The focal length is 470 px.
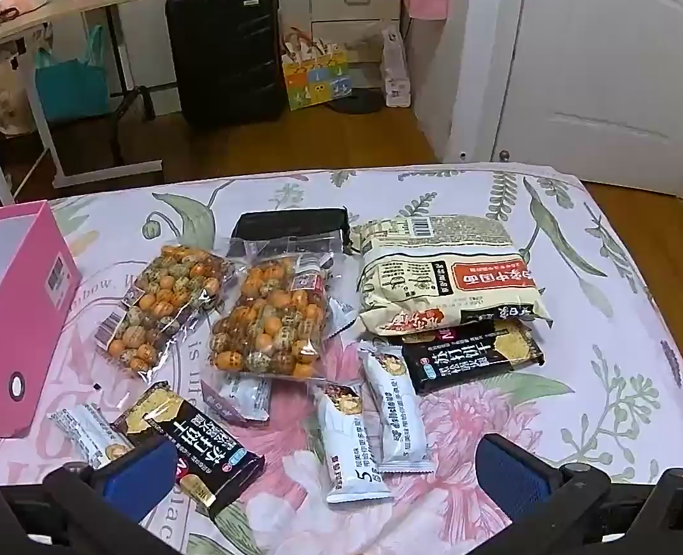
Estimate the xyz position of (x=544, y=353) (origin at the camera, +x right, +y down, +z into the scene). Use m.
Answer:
(0.176, 0.062, 0.380)

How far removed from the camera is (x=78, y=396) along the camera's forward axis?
0.361 metres

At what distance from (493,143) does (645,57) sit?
23.06 inches

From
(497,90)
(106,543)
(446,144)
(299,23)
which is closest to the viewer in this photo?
(106,543)

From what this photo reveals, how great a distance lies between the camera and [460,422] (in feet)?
1.128

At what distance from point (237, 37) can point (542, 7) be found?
932 mm

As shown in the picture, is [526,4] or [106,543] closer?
[106,543]

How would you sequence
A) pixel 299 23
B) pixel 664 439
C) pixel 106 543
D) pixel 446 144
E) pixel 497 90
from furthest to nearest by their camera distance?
pixel 299 23, pixel 446 144, pixel 497 90, pixel 664 439, pixel 106 543

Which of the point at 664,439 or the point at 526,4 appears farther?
the point at 526,4

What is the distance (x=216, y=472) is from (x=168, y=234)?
0.299m

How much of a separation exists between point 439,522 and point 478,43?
3.978 ft

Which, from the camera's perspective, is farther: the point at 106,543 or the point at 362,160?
the point at 362,160

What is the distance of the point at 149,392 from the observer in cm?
34.2

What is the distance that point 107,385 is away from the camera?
369 millimetres

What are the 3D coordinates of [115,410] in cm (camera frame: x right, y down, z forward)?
(-18.9, 10.7, 35.2)

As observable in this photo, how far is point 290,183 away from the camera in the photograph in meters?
0.593

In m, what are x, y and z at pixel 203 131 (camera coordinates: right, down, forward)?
(-0.489, -0.535, 1.607)

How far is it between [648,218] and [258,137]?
1.352 metres

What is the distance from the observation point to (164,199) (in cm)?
56.9

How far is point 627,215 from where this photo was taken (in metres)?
1.345

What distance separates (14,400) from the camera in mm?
316

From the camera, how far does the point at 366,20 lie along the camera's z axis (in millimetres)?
1625

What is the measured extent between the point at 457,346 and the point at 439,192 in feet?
0.811
